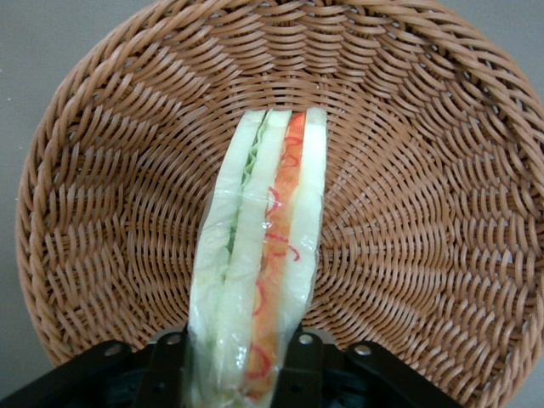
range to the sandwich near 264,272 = 5.0 inches
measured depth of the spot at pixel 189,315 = 4.8 inches
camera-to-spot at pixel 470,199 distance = 7.9 inches
